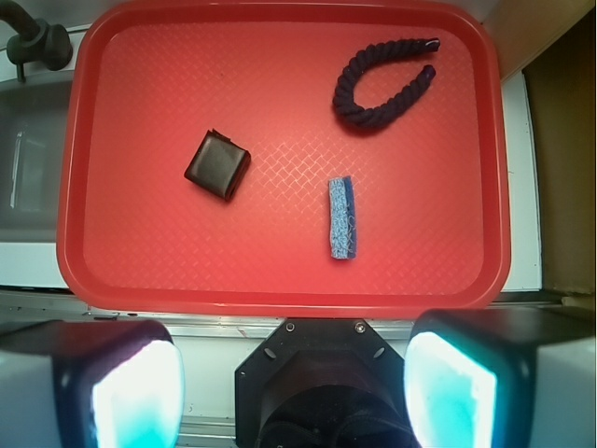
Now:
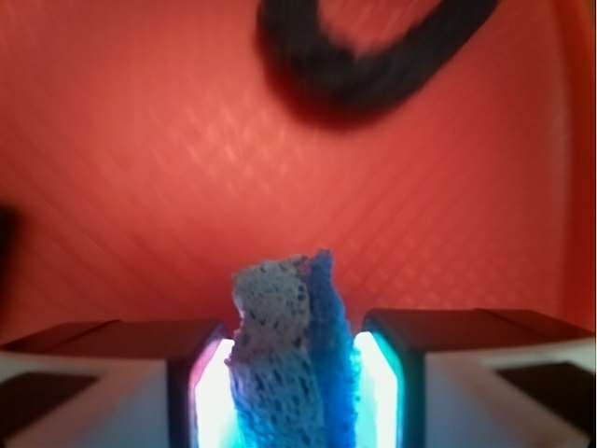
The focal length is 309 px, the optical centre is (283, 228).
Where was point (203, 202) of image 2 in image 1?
[310, 162]
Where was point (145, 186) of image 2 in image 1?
[291, 155]
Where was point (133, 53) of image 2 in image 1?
[289, 111]
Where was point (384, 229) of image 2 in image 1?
[384, 177]
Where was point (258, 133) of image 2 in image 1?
[332, 138]
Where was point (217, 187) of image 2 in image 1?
[316, 157]
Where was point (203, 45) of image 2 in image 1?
[313, 108]
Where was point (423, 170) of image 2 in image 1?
[402, 153]
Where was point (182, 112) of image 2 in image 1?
[305, 131]
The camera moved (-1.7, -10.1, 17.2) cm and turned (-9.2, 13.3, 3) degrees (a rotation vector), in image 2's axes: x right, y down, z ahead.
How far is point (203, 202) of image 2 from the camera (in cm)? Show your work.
Match in image 1: (310, 162)
Lens distortion: small
Corrected for the turn = (310, 162) rotated by (9.2, -13.3, -3) degrees = (232, 107)
Disparity in y = 107 - 202 = -95 px
Pixels from centre = 107 - 228 = -121 px
Depth = (focal length * move down - pixels from centre * move ahead) / disparity = (309 * (-10.1) - (-121) * 17.2) / (-95) = (-3120.9 - (-2081.2)) / (-95) = -1039.7 / (-95) = 10.9 cm
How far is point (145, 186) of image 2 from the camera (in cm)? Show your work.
Match in image 1: (291, 155)
Lens distortion: small
Corrected for the turn = (291, 155) rotated by (9.2, -13.3, -3) degrees = (211, 99)
Disparity in y = 99 - 186 = -87 px
Pixels from centre = 99 - 228 = -129 px
Depth = (focal length * move down - pixels from centre * move ahead) / disparity = (309 * (-10.1) - (-129) * 17.2) / (-87) = (-3120.9 - (-2218.8)) / (-87) = -902.1 / (-87) = 10.4 cm
